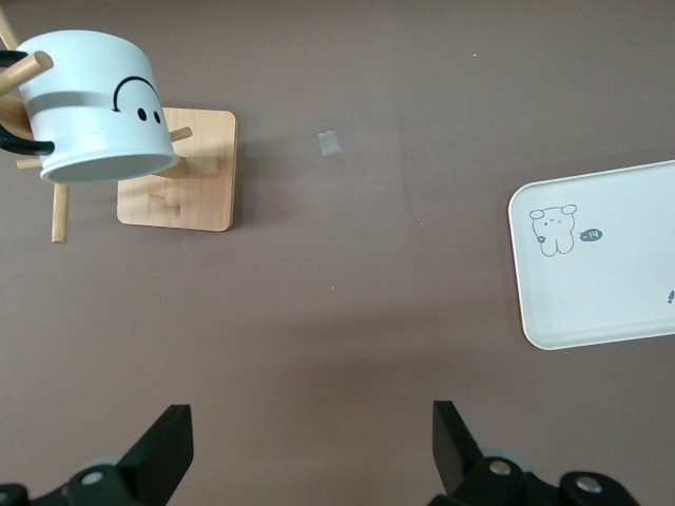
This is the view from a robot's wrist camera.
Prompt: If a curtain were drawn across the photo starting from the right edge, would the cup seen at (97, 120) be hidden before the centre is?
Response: No.

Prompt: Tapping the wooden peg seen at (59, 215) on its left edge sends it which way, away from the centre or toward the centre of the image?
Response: Toward the centre.

